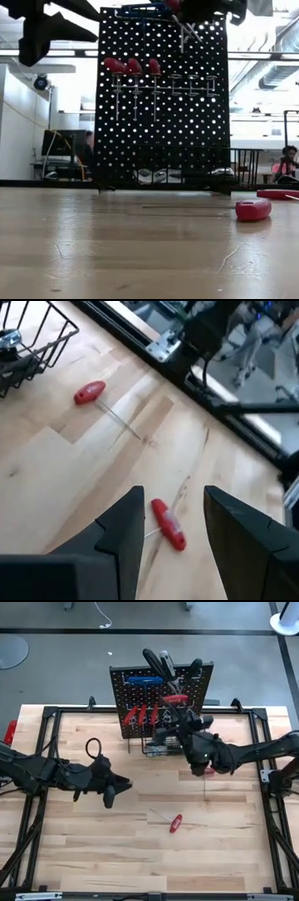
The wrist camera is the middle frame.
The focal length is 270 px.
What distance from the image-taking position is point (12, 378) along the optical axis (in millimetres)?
348

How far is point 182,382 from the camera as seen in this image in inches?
24.70

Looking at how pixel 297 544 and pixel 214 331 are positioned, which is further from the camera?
pixel 214 331

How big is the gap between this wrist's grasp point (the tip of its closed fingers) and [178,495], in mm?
325

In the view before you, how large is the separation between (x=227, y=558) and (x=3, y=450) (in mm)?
310

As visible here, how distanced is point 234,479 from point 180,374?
0.27 meters

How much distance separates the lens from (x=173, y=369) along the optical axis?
2.039 ft

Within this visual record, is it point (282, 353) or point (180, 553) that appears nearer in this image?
point (180, 553)

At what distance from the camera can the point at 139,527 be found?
8.3cm

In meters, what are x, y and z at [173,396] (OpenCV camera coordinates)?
(0.053, -0.119, 0.598)

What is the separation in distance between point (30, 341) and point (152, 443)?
269 mm

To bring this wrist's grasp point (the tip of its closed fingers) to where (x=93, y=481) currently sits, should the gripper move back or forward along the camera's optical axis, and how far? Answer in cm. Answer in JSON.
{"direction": "forward", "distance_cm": 25.1}

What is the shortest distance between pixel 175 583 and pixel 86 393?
1.012 feet

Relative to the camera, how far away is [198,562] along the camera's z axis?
0.37m

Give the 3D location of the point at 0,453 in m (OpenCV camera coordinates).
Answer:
(-0.175, 0.003, 0.316)

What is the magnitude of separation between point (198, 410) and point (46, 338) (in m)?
0.35

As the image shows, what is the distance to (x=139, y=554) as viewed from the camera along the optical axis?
0.09m

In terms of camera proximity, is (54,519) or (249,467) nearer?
(54,519)

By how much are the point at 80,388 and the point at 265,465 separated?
1.500 feet

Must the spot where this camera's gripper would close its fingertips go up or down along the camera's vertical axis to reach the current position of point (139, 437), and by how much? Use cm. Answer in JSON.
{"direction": "up", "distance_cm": 4.2}

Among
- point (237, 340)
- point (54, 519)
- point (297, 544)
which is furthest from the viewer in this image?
point (237, 340)

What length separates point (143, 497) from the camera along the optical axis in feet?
0.32

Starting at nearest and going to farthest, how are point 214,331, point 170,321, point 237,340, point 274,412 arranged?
point 214,331, point 274,412, point 170,321, point 237,340

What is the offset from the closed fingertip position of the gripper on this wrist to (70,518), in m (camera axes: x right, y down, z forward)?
(-0.103, 0.059, 0.205)

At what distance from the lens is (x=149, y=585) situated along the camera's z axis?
316 mm

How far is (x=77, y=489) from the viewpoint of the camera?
1.116ft

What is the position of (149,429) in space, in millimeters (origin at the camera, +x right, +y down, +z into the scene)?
(-1, -38, 488)
